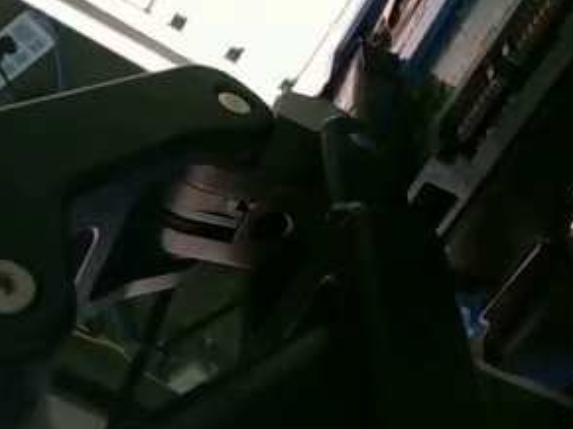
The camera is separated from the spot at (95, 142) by 97 millimeters.
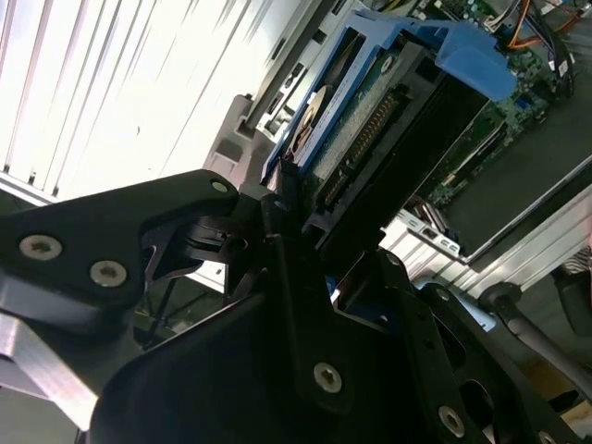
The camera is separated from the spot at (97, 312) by 65 millimeters.
